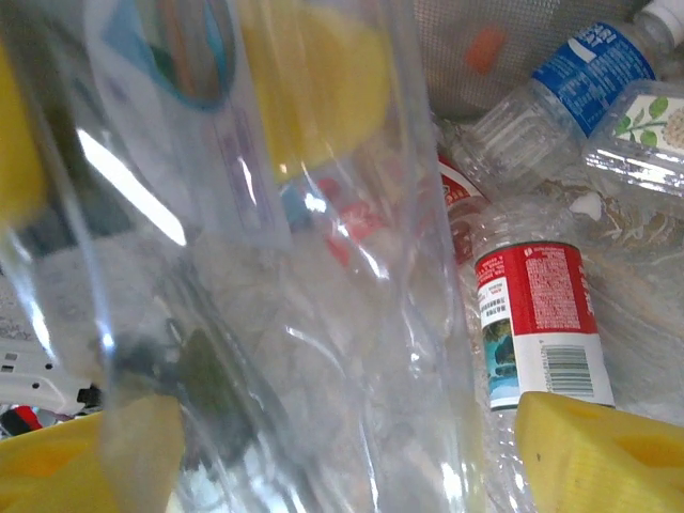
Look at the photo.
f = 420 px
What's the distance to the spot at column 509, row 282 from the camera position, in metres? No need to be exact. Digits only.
0.24
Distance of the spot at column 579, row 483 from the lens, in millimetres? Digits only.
70
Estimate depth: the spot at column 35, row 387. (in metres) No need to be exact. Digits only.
0.37
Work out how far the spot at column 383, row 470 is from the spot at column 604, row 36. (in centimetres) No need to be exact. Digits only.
33
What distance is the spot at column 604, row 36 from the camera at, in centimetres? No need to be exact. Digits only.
25
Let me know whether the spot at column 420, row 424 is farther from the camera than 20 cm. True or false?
True
